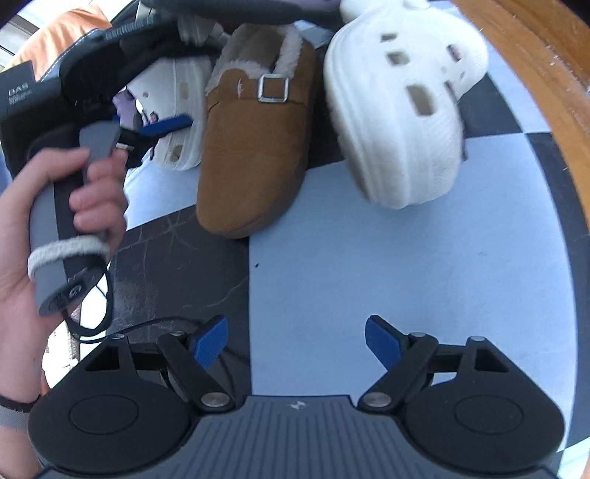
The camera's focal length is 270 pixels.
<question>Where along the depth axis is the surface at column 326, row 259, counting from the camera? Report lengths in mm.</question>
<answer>217mm</answer>
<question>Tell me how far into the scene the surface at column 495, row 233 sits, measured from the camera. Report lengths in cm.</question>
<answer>16.6cm</answer>
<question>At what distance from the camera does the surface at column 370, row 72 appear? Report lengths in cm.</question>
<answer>10.7cm</answer>
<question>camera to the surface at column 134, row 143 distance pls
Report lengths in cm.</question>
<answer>20.3cm</answer>
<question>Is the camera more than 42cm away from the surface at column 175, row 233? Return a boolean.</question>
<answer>false</answer>
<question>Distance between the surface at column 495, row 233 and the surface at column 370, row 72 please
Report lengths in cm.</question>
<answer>14.7cm</answer>
